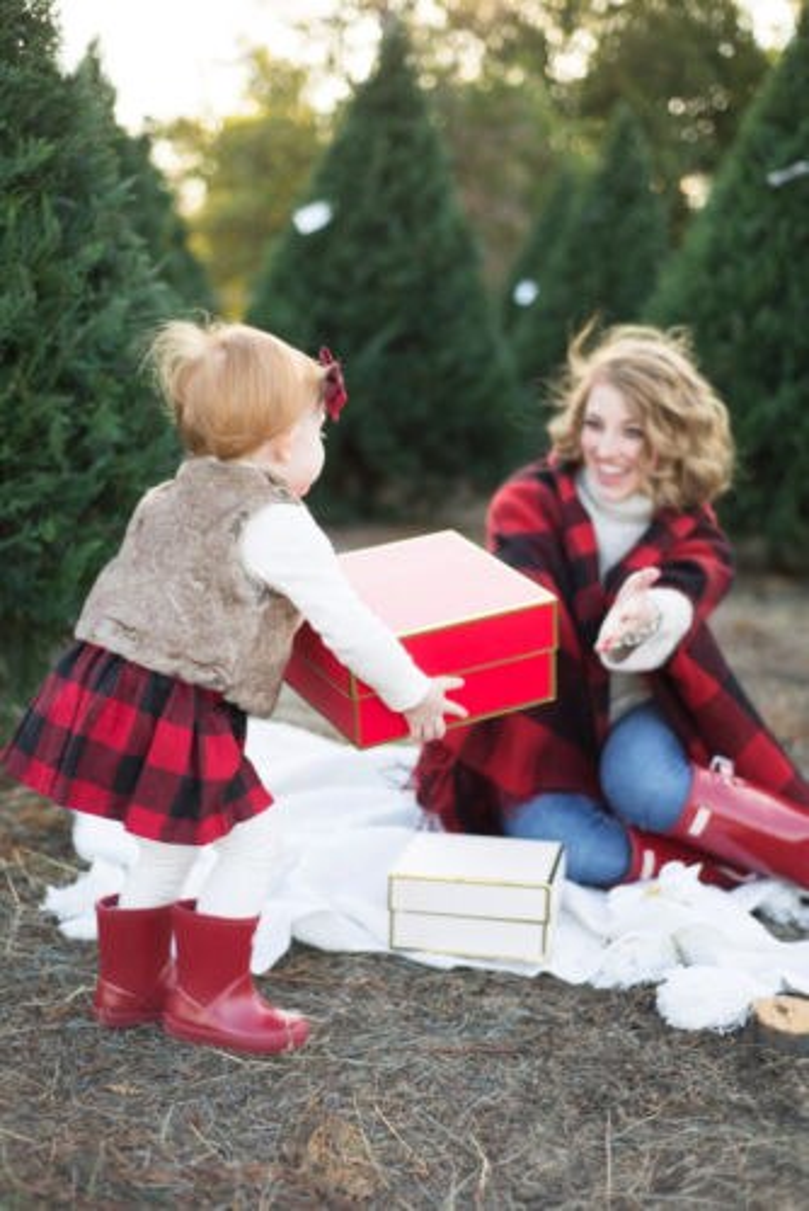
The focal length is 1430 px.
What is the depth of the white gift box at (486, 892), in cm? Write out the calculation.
Edges: (387, 896), (560, 896)
Physical size ≈ 36.5 cm
Size in the image = 560 - 387 = 173 px
Depth = focal length × physical size / size in the image = 1430 × 36.5 / 173 = 301.7 cm
